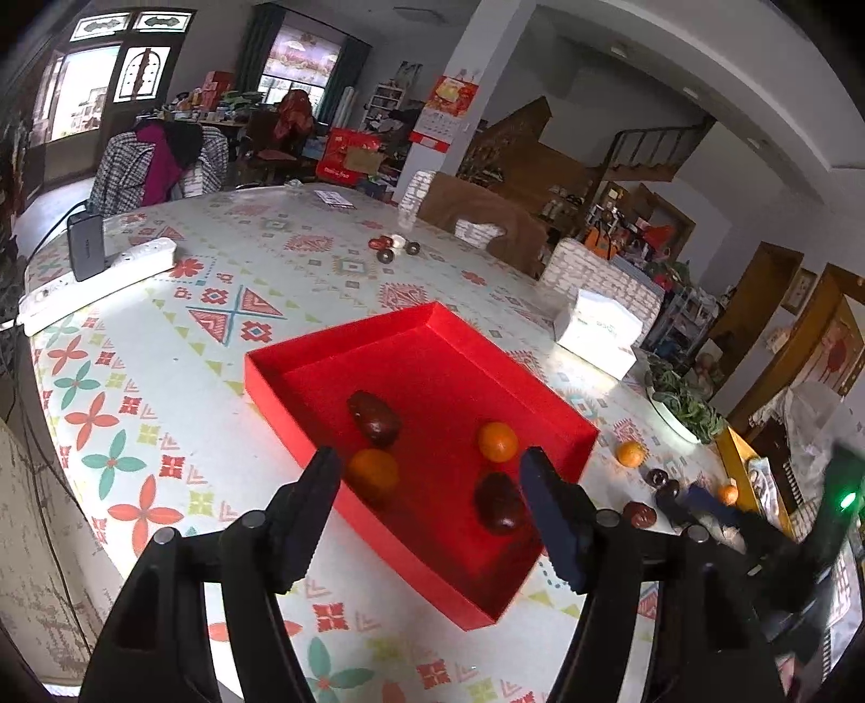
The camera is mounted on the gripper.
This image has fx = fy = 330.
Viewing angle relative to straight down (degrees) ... 57
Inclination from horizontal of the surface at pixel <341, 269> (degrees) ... 0
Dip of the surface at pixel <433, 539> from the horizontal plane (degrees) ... 1
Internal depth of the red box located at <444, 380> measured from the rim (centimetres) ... 3.2
